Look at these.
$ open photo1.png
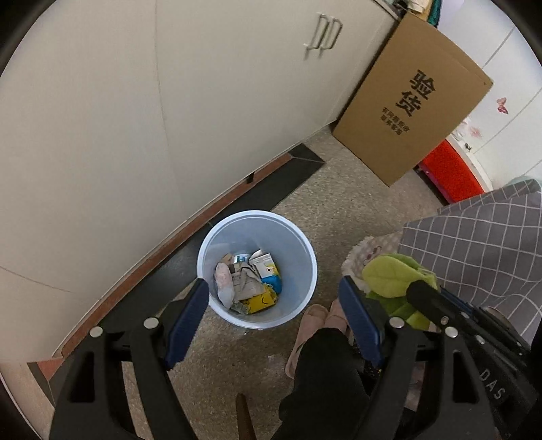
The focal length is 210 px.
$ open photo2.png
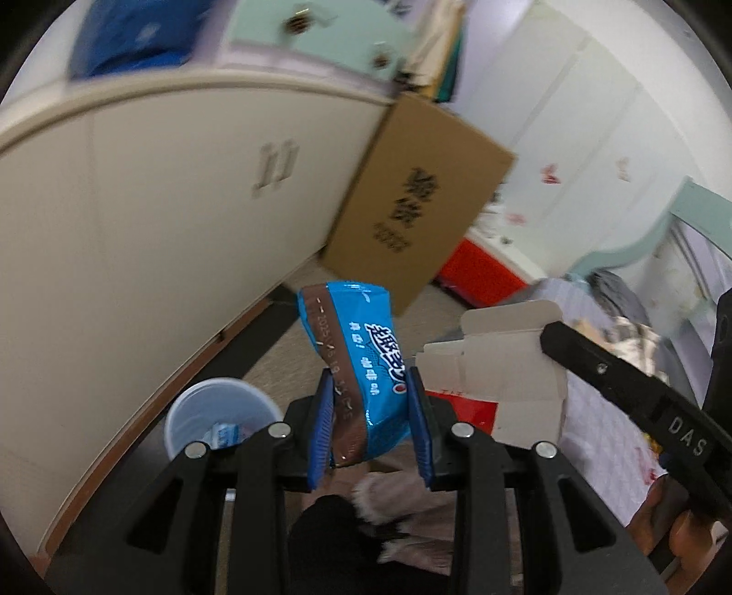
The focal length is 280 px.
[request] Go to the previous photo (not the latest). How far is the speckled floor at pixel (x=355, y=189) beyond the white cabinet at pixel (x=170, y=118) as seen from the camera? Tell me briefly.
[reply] The speckled floor at pixel (x=355, y=189) sits 63.6 centimetres further back.
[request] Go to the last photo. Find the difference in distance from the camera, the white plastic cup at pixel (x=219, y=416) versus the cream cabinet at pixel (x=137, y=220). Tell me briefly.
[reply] About 30.4 centimetres.
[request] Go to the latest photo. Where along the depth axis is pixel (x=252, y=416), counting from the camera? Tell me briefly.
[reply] It's about 58.9 centimetres away.
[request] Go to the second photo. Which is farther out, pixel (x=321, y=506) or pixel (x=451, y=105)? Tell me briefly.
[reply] Pixel (x=451, y=105), I'd say.
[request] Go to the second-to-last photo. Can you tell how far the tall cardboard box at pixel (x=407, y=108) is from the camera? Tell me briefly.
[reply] It's about 64.8 centimetres away.
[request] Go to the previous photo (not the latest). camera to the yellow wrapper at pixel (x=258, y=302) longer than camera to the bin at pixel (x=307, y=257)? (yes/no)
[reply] Yes
